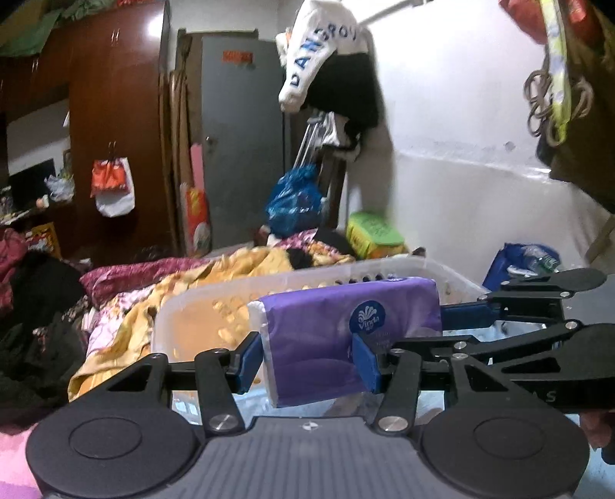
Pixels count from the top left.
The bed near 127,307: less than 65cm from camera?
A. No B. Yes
A. No
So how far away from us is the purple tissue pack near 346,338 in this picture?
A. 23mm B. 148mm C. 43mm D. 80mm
B. 148mm
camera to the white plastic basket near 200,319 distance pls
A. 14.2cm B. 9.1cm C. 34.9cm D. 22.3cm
D. 22.3cm
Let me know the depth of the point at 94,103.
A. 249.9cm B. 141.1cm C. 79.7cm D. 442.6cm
B. 141.1cm
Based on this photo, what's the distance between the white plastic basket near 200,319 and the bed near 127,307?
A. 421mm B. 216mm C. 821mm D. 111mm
C. 821mm
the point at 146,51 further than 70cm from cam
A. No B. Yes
B. Yes
